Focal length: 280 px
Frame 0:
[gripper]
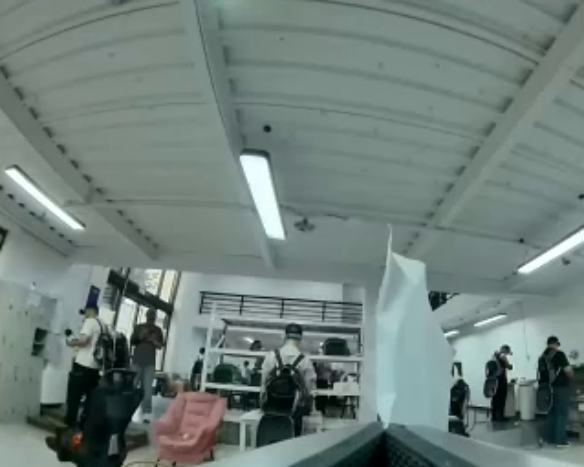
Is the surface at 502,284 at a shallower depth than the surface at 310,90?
no
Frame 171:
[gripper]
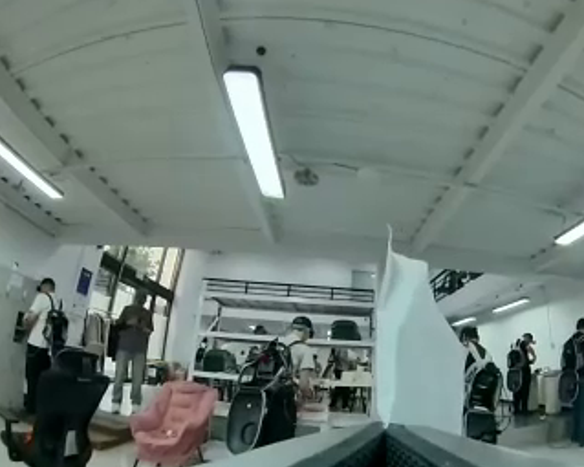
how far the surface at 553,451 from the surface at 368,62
4.65 m
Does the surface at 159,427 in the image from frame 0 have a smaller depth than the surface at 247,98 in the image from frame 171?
no
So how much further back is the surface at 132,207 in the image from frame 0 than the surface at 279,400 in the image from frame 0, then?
1.43 m
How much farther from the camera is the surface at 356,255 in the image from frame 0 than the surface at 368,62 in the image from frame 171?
2.28 m
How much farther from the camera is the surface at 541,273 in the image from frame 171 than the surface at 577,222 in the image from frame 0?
1.07 m
